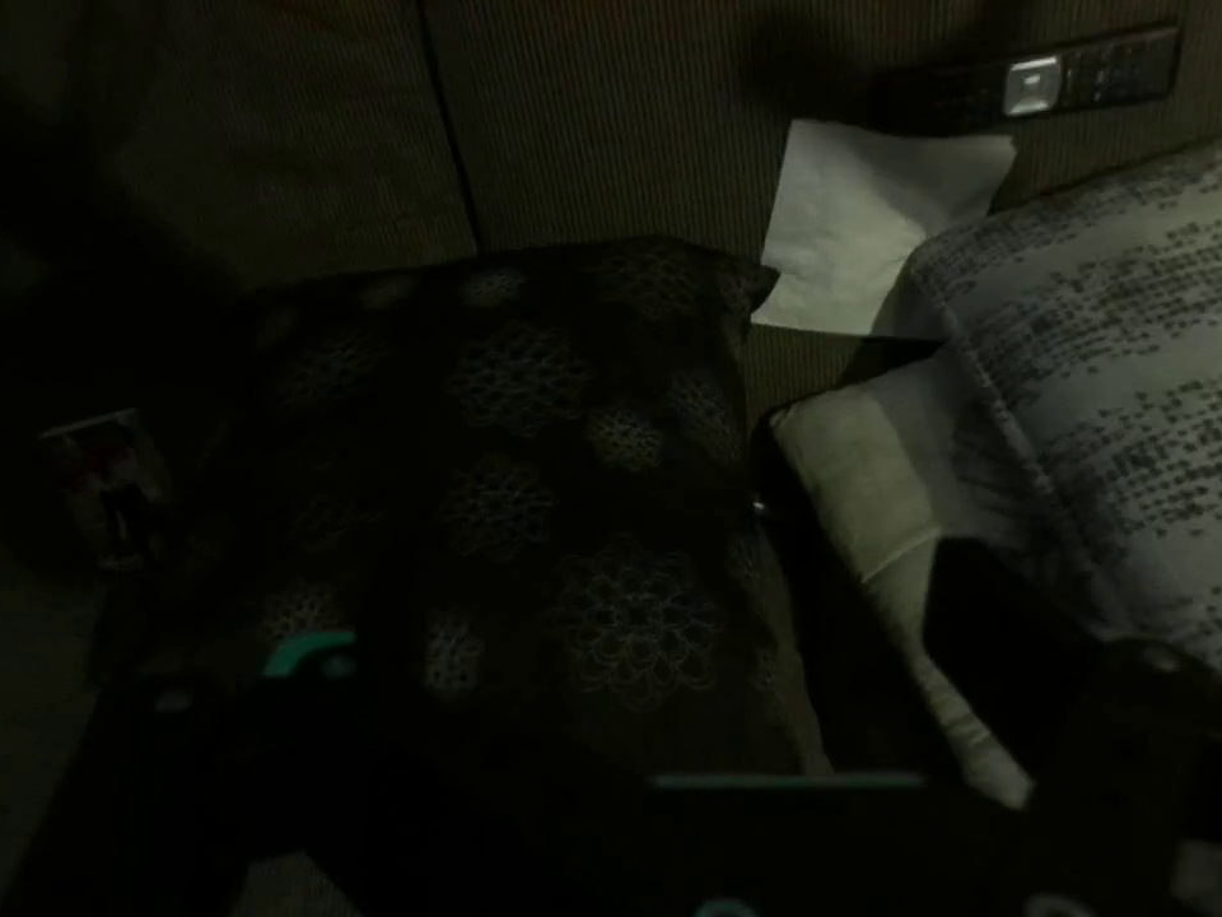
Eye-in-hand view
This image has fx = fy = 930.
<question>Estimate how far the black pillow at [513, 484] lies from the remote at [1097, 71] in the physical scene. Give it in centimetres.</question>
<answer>about 49.2 cm</answer>
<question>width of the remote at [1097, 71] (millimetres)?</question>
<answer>about 43 mm</answer>
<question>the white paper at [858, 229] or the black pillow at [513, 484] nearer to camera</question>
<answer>the black pillow</answer>
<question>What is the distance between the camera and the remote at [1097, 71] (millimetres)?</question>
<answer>about 637 mm</answer>
